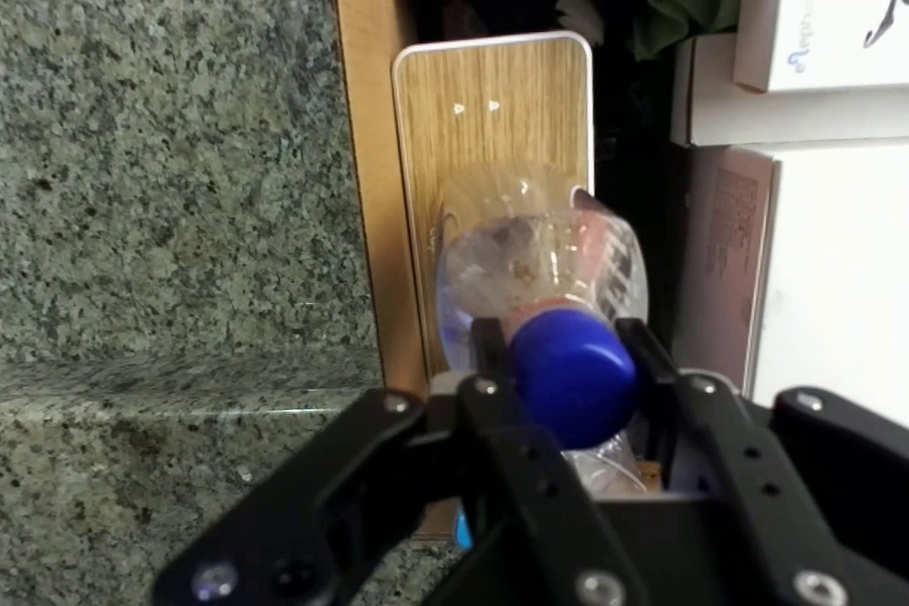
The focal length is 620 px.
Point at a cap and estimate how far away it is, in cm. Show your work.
Location: (576, 377)
Endpoints: (534, 316), (612, 436)
Apparent size = √((612 - 534)² + (436 - 316)²) = 143 px
True size ≈ 3.4 cm
Distance = focal length · true size / apparent size = 620 · 3.4 / 143 = 14.7 cm
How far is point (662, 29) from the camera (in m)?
0.305
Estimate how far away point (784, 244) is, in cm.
25.8
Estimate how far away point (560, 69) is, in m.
0.291
